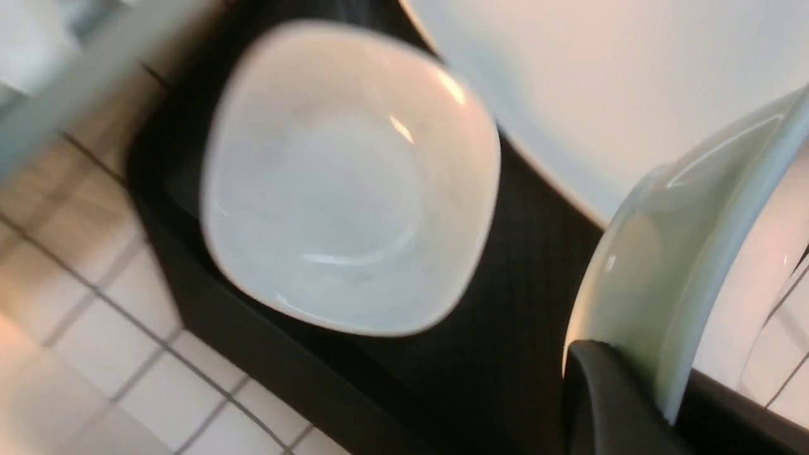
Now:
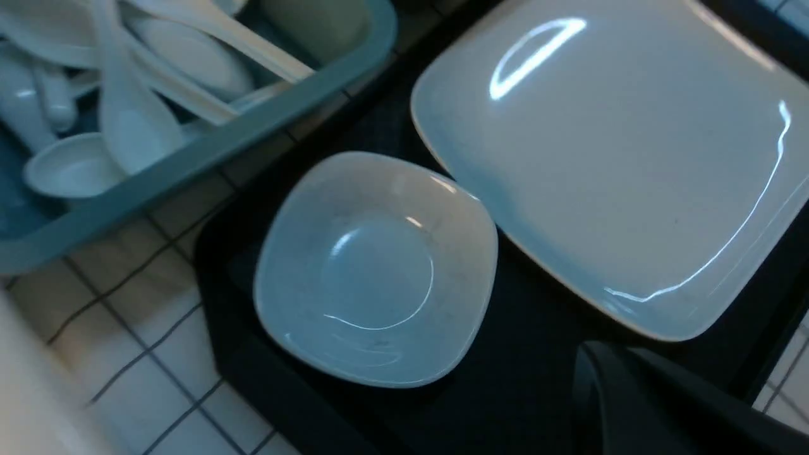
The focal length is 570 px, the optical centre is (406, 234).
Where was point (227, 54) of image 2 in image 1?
out of view
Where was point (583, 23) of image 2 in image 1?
out of view
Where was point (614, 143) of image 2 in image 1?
out of view
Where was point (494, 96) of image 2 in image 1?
out of view
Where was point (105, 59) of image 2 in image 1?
out of view
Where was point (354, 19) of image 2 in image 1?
out of view
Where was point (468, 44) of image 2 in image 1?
out of view
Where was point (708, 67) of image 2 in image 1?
out of view
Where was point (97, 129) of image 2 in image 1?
out of view
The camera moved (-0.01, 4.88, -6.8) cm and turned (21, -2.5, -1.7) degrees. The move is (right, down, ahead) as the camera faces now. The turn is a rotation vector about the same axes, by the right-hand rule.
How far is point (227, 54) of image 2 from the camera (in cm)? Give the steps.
Same point in image 1: out of view, so can't triangulate
Estimated depth ≈ 34.3 cm
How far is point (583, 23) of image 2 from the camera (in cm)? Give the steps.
Same point in image 1: out of view, so can't triangulate
Estimated depth ≈ 39.9 cm
